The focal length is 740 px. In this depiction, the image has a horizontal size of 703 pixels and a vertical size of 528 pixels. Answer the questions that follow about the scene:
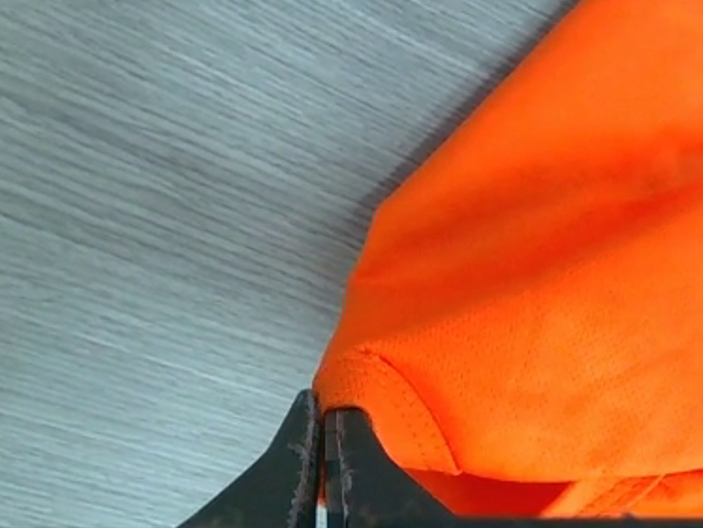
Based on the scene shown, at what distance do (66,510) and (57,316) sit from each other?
0.06 meters

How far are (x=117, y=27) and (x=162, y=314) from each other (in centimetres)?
8.1

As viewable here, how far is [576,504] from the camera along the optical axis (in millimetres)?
173

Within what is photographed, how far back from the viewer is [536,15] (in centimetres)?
23.2

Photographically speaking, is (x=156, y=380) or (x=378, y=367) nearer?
(x=378, y=367)

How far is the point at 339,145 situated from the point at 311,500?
0.15 meters

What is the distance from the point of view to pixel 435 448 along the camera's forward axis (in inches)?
6.37

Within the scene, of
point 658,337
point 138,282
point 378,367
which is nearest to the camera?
point 378,367

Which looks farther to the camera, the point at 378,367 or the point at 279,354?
the point at 279,354

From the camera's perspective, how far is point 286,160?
8.70 inches

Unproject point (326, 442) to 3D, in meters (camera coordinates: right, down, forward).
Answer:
(-0.004, 0.029, 0.119)

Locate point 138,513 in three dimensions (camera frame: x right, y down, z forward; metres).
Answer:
(-0.069, 0.081, 0.233)

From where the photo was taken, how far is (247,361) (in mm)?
231

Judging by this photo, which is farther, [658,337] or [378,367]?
[658,337]

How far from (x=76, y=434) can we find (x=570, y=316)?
0.491ft

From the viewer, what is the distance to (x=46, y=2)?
0.20 meters

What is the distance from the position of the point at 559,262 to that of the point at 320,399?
0.08m

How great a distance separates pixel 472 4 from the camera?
0.740 feet

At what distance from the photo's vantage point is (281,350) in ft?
0.77

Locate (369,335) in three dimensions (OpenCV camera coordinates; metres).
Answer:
(0.004, 0.017, 0.170)

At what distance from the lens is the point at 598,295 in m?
0.18

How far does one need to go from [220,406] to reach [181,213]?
63mm

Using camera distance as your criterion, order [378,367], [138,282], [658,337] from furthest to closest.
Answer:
[138,282]
[658,337]
[378,367]
